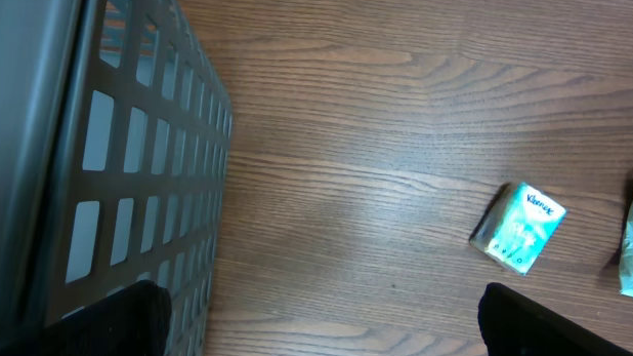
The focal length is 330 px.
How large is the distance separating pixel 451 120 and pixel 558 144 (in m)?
0.112

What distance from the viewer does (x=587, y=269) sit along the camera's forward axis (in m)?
0.327

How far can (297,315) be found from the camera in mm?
339

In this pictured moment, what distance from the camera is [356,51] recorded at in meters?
0.343

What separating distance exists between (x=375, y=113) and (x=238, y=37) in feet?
0.538

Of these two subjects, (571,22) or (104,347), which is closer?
(104,347)

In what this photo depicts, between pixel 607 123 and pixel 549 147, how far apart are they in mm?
64

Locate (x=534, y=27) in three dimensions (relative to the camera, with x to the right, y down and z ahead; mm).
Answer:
(224, -155, 336)

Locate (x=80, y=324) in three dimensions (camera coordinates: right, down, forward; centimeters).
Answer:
(-4.8, 3.0, 6.7)

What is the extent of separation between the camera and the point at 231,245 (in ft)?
1.125

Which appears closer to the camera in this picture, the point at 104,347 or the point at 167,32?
the point at 104,347

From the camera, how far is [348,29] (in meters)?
0.344

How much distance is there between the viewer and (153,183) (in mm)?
151

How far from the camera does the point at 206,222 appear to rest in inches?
10.61

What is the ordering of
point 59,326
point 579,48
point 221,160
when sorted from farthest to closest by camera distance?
point 579,48 → point 221,160 → point 59,326

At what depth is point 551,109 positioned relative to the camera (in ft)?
1.093

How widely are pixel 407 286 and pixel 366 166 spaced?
0.421 ft

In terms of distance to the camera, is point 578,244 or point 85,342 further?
point 578,244

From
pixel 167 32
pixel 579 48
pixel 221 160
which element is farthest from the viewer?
pixel 579 48

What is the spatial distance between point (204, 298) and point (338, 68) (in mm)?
255

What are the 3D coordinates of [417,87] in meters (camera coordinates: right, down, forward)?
(0.104, -0.093, 0.339)

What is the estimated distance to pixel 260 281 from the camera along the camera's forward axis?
0.341m

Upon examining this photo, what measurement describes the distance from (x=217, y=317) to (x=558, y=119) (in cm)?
40.4
